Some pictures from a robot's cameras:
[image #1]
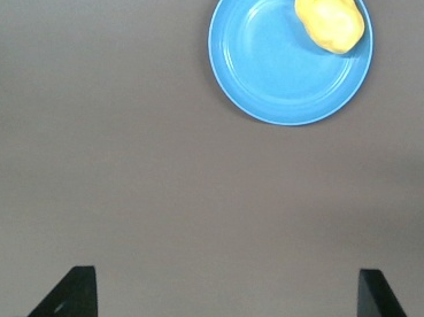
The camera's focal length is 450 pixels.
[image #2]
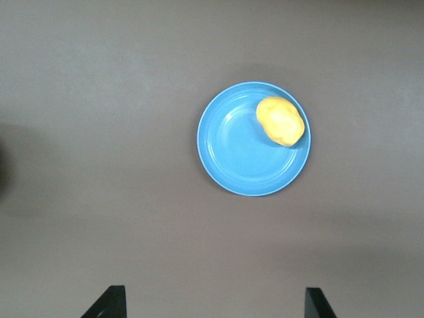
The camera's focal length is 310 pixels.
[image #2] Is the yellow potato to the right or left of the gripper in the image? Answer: right
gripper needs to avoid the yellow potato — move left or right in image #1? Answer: left
